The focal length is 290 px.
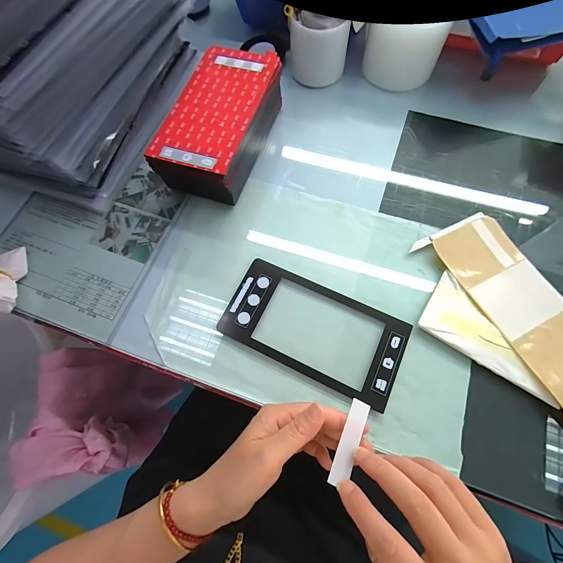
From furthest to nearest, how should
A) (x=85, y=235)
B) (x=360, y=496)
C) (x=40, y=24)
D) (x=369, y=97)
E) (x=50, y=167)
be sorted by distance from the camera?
(x=369, y=97) → (x=85, y=235) → (x=50, y=167) → (x=40, y=24) → (x=360, y=496)

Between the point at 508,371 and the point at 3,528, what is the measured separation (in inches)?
28.37

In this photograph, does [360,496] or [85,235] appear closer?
[360,496]

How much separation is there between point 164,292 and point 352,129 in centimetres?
45.7

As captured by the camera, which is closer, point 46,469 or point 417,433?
point 417,433

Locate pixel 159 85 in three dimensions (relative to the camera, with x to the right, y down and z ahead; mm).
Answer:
(-191, -306, 452)

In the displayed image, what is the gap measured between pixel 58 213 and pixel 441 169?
21.24 inches

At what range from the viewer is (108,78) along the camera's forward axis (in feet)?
1.213

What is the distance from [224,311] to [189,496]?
6.86 inches

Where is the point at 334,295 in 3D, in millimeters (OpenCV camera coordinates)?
(63, 17, 346)

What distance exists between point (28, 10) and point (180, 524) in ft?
1.492

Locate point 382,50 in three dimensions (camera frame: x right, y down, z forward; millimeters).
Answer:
(157, -361, 452)

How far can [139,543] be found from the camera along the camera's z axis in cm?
22.4

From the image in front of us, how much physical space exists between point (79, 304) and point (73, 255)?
0.078m

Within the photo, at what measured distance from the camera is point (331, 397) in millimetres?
302

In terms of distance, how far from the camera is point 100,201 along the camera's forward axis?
0.386 meters

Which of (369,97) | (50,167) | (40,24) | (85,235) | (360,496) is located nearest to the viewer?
(360,496)

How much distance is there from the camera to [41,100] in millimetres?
288

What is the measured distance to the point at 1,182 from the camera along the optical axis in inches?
16.11

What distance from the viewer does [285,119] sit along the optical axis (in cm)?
51.1

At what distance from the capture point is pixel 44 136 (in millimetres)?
311

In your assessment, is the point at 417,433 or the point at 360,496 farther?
the point at 417,433

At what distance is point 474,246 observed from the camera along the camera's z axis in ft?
1.155
